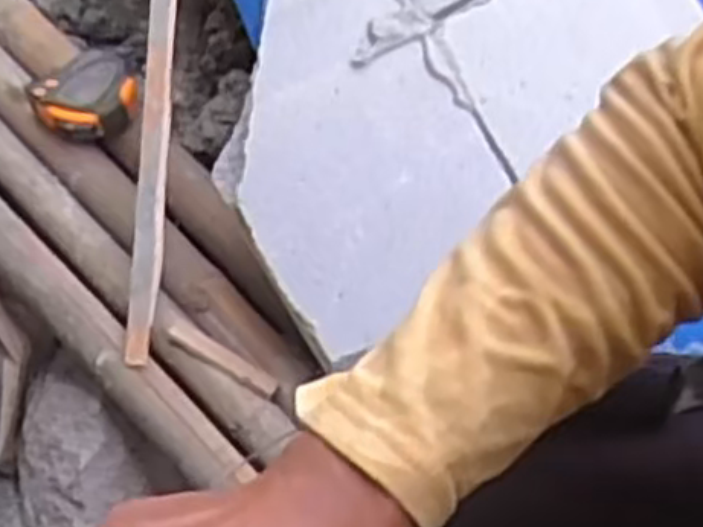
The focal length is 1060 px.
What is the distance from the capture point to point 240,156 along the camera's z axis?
2.665 ft

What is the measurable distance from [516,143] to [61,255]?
40.0 centimetres

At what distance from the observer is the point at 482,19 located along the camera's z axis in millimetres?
832

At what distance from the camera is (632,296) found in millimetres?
369

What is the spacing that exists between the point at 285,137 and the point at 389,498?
50.4 cm

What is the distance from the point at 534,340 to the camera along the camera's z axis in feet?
1.19

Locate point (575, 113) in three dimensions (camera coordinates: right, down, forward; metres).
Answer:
(0.174, -0.117, 0.854)

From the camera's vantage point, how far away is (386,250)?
818 mm

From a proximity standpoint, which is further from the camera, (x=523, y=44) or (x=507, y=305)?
(x=523, y=44)

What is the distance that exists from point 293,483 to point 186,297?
1.907 feet

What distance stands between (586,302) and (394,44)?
19.48 inches

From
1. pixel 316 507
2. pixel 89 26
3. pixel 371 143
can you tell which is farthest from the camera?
pixel 89 26

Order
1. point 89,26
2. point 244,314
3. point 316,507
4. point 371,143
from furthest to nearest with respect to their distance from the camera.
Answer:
point 89,26
point 244,314
point 371,143
point 316,507

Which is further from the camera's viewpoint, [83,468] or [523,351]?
[83,468]

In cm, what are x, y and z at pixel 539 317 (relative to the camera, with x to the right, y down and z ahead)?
(6.2, 1.8, 36.3)

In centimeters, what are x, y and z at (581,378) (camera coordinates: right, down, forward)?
(7.9, 4.0, 37.4)

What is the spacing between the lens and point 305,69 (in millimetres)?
809

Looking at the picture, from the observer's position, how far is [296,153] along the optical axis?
807 millimetres

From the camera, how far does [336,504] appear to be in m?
0.34

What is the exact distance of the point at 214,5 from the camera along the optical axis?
3.520 ft

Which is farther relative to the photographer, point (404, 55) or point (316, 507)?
point (404, 55)

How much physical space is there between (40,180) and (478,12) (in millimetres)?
415

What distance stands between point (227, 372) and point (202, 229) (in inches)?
5.86
